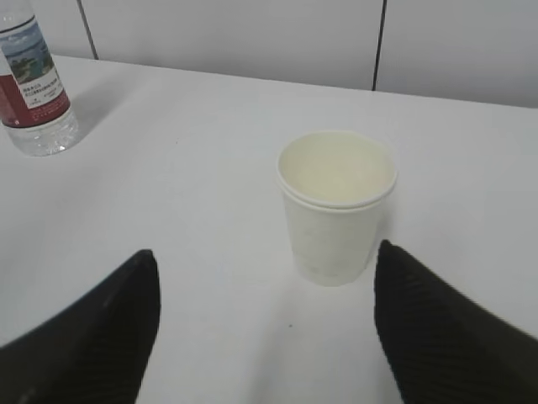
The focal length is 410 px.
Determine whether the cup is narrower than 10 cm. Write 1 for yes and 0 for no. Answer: 1
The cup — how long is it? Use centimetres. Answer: 10.3 cm
